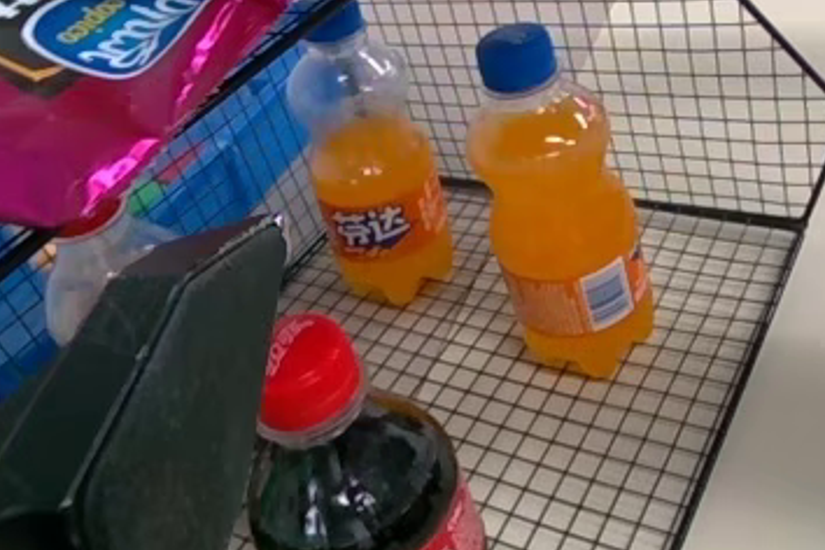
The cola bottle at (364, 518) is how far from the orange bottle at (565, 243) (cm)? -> The distance is about 14.2 cm.
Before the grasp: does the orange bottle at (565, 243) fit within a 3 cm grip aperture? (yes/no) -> no
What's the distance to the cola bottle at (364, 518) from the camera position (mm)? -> About 241 mm.
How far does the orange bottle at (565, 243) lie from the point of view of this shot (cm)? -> It's 35.2 cm away.
